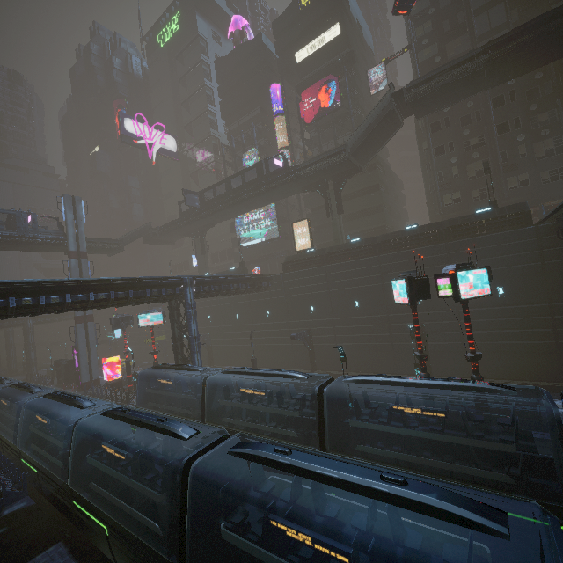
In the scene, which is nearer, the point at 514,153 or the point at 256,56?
the point at 514,153

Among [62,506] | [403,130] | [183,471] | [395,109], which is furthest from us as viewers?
[403,130]

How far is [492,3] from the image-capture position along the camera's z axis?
99.0ft

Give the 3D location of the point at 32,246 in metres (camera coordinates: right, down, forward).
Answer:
(-33.47, -4.66, 37.78)

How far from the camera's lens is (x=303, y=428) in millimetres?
14438

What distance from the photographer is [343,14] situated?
40438mm

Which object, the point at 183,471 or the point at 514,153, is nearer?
the point at 183,471

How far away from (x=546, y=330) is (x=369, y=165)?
94.9 ft

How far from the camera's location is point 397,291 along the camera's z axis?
16.3 m

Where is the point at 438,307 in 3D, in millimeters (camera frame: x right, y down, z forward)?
(14303, 2364, 25641)

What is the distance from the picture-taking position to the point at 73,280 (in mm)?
18766

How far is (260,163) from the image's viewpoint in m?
37.3

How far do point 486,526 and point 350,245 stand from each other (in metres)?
27.6

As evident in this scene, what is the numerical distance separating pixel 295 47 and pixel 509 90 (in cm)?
3196

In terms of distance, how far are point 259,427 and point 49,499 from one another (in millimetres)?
11502

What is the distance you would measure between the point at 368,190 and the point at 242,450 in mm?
39810

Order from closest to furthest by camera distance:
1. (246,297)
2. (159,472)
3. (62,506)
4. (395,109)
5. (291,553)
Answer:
1. (291,553)
2. (159,472)
3. (62,506)
4. (395,109)
5. (246,297)

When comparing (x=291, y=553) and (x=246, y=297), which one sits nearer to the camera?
(x=291, y=553)

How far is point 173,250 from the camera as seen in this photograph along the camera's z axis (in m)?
73.4

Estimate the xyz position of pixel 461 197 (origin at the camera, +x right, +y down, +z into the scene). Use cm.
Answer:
(2071, -967, 3241)

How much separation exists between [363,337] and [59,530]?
25.7 meters

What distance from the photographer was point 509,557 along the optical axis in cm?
986

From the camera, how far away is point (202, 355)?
45000mm
